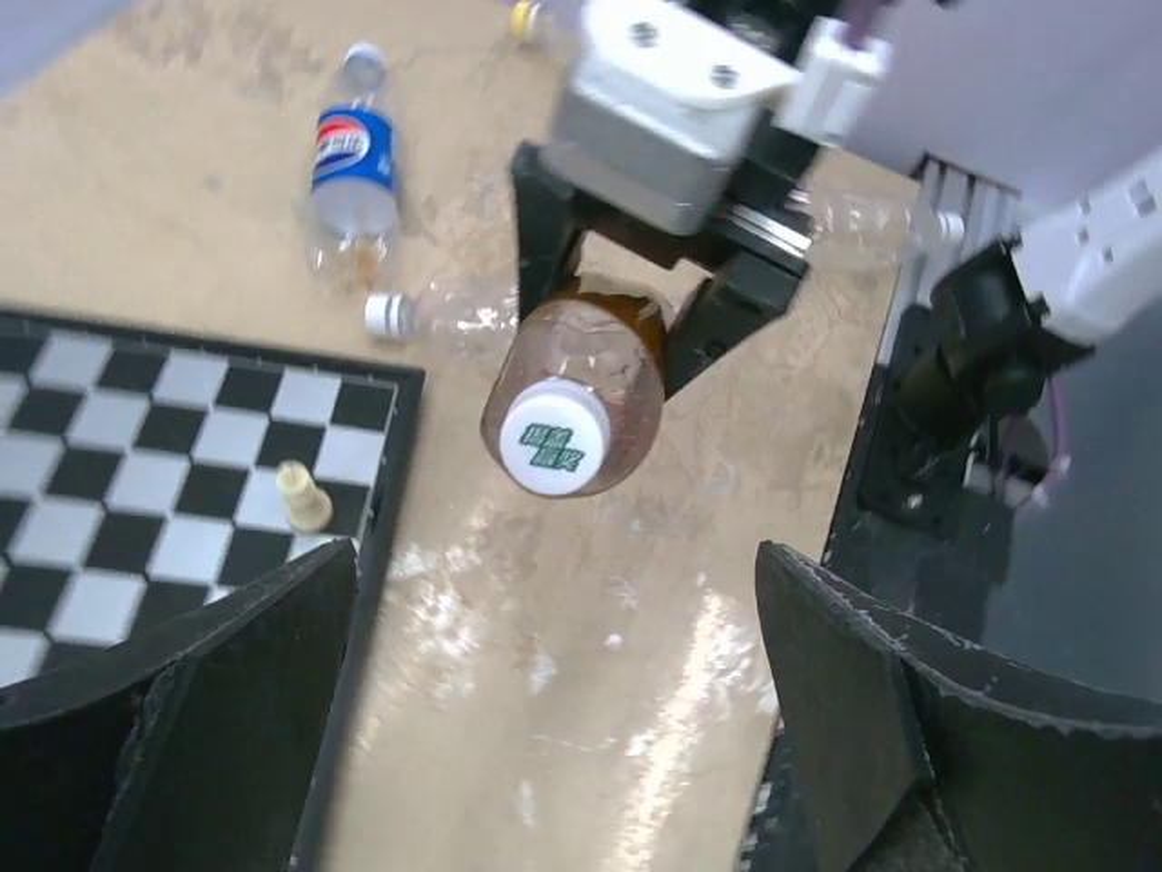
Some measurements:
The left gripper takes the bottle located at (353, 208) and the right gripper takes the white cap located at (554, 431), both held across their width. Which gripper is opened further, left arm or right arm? left arm
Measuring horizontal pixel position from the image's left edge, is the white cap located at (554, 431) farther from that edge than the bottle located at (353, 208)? yes
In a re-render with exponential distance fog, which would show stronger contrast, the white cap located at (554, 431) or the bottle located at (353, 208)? the white cap
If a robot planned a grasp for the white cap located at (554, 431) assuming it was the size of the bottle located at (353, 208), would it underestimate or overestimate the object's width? overestimate
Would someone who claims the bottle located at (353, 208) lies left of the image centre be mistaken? no
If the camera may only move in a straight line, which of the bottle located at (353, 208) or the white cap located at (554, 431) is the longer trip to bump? the bottle
